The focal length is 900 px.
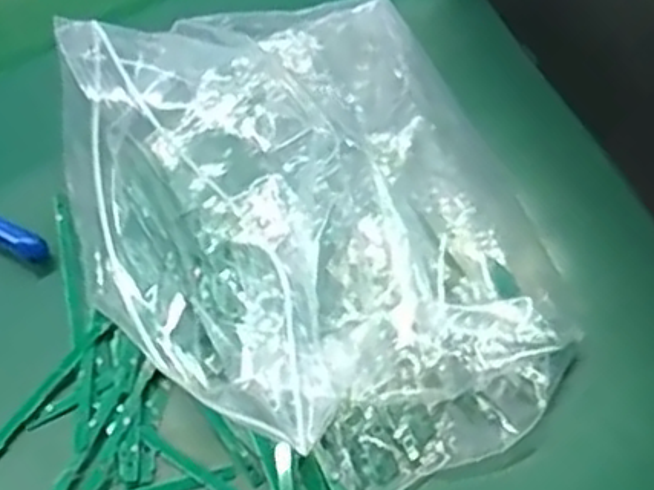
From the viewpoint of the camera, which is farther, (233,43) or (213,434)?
(233,43)

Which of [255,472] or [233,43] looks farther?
[233,43]

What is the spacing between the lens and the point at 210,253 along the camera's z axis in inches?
11.90

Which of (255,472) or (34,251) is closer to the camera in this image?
(255,472)

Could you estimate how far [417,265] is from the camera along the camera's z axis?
0.943 ft

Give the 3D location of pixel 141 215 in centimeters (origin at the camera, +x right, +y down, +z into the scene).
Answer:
(-6.3, -1.0, 30.4)

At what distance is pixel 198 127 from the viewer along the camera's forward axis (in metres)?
0.312

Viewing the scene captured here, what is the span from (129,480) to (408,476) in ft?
0.284

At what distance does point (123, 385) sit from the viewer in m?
0.288

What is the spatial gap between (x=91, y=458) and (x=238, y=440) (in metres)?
0.047

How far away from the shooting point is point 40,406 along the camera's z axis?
0.291m

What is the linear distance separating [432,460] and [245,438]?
0.058m

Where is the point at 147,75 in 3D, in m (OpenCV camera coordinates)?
(-0.061, -0.058, 0.307)

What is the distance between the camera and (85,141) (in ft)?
0.972

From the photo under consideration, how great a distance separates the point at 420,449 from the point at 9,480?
12.8 centimetres

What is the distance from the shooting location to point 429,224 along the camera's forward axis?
0.299 m

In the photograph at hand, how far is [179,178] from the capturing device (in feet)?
1.029

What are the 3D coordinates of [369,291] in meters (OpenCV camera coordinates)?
(0.013, 0.015, 0.281)

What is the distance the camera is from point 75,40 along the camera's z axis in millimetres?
300

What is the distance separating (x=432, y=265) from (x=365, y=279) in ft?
0.076
